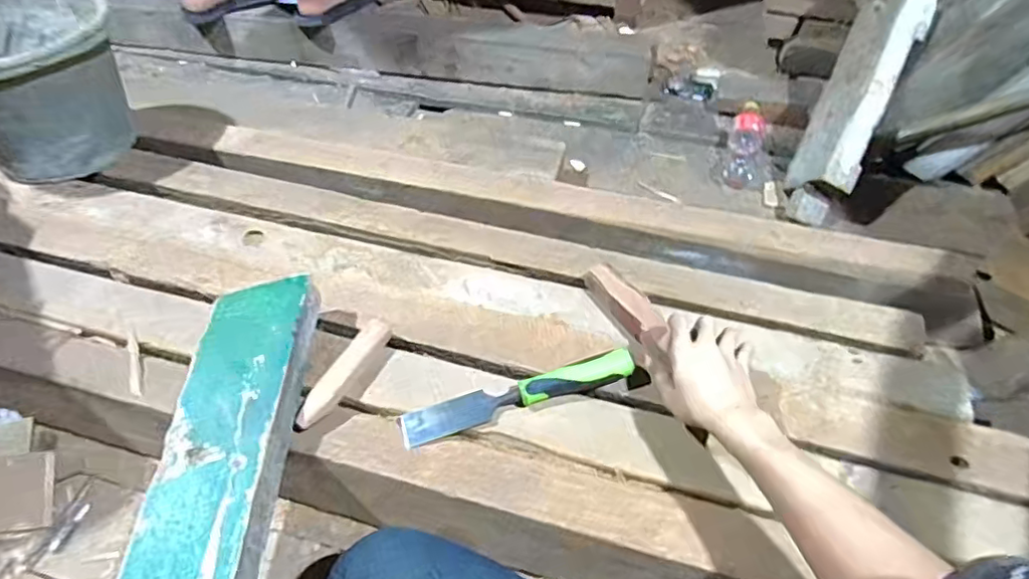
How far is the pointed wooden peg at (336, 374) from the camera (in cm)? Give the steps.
Edges: (385, 322), (297, 431)
Physical size ≈ 15.7 cm
Size in pixels = √((385 − 297)² + (431 − 322)²) = 140 px
Focal length ≈ 590 px
Distance = focal length × physical size / size in pixels = 590 × 15.7 / 140 = 66.2 cm
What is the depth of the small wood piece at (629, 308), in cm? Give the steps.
Edges: (589, 267), (657, 339)
Physical size ≈ 12.2 cm
Size in pixels = √((657 − 589)² + (339 − 267)²) = 99 px
Distance = focal length × physical size / size in pixels = 590 × 12.2 / 99 = 72.7 cm
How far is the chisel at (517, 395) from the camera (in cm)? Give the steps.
Edges: (400, 430), (635, 364)
Physical size ≈ 26.2 cm
Size in pixels = √((635 − 400)² + (430 − 364)²) = 244 px
Distance = focal length × physical size / size in pixels = 590 × 26.2 / 244 = 63.4 cm
